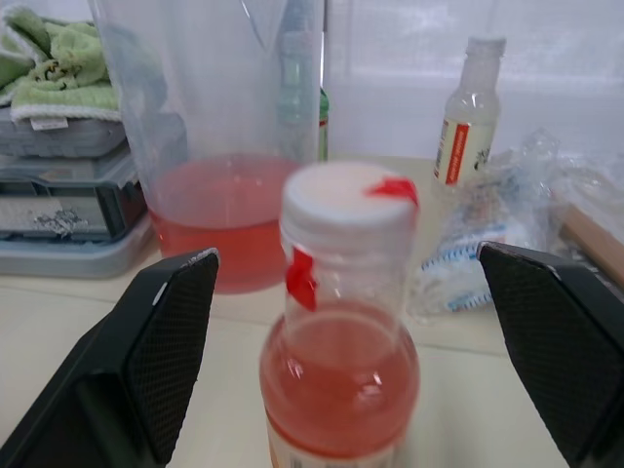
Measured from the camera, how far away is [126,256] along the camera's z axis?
1.215 ft

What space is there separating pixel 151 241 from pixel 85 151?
0.110m

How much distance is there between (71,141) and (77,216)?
0.079 m

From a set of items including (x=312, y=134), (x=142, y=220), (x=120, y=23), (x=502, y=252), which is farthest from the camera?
(x=142, y=220)

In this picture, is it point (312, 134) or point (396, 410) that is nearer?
point (396, 410)

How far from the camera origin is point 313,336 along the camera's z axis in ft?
0.409

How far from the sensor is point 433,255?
0.331 metres

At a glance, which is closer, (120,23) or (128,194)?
(120,23)

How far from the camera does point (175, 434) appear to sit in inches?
2.84

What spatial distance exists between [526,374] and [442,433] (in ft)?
0.594

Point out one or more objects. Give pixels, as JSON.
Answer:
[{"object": "white cap", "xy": [346, 207]}]

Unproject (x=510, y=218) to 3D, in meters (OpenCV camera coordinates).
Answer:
(0.164, -0.009, 0.316)

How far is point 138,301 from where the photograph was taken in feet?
0.217

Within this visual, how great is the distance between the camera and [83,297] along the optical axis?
0.350 m

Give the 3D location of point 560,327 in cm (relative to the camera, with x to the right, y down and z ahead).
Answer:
(4.5, 1.8, 6.9)

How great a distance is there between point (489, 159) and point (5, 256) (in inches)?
20.80

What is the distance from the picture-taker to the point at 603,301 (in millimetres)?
65

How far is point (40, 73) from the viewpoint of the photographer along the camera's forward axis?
1.170 ft
